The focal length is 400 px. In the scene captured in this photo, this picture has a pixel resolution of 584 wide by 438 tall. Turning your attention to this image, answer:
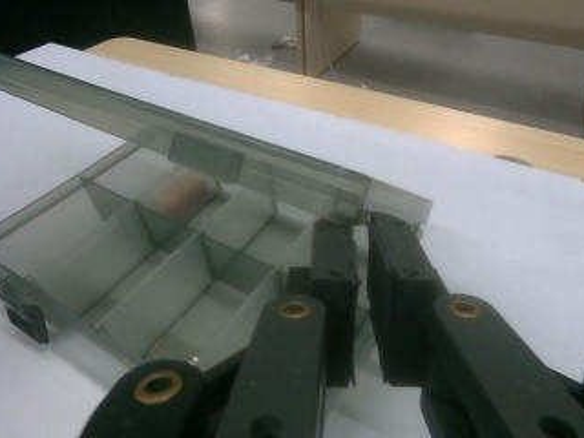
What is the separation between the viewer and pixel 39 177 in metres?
0.322

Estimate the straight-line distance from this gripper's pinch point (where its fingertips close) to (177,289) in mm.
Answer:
128

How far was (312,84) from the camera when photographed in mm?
452

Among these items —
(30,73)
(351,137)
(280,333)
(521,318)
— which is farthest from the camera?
(351,137)

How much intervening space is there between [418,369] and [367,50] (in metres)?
2.266

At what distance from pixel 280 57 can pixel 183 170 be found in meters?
1.957

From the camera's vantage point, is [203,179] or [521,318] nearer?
[521,318]

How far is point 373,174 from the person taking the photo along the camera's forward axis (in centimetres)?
30.0

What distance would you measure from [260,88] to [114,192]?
0.261m

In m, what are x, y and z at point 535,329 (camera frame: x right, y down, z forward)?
(0.129, 0.059, 0.200)

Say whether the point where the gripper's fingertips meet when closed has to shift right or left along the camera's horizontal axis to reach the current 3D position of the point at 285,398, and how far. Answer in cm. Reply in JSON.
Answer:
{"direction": "left", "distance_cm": 1.8}

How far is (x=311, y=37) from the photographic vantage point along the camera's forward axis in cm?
171.6

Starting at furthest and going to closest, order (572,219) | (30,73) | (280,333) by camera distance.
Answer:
(572,219), (30,73), (280,333)

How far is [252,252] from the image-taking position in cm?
24.9

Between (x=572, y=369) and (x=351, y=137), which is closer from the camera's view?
(x=572, y=369)

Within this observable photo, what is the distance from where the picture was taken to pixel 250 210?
250 mm

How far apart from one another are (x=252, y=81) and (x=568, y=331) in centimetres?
39.6

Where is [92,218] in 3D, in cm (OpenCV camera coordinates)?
(-13.0, -0.1, 27.0)

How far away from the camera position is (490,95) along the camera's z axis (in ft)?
5.642

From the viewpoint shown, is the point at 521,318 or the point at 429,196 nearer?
the point at 521,318

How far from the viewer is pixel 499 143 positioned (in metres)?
0.353

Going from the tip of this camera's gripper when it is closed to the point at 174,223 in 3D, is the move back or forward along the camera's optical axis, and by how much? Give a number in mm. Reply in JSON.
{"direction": "forward", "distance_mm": 110}

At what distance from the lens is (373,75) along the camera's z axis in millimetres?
1885

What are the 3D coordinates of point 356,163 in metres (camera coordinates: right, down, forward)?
(0.051, -0.044, 0.311)

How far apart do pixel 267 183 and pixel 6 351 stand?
0.180 metres

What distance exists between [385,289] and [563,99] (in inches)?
81.14

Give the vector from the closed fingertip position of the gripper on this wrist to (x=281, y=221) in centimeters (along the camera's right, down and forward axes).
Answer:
(-2.4, -0.5, 15.6)
